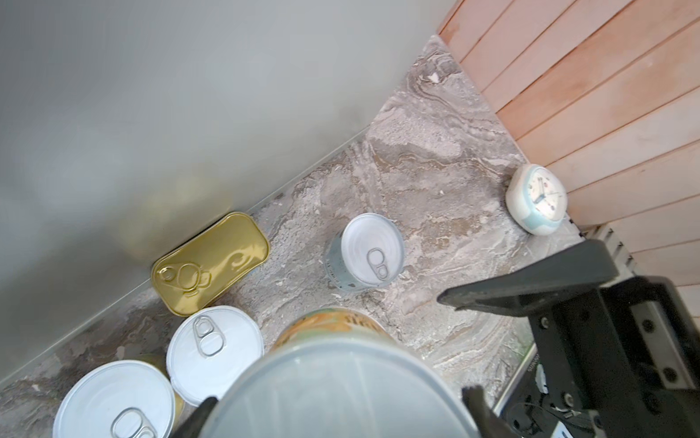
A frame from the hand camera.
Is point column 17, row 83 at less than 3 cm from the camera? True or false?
False.
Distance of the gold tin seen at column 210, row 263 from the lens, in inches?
10.5 in.
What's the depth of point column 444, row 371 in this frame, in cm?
37.4 cm.
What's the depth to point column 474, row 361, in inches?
15.5 in.
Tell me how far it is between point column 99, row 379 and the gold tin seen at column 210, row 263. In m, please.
0.110 m.
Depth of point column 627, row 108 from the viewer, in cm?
49.0 cm.
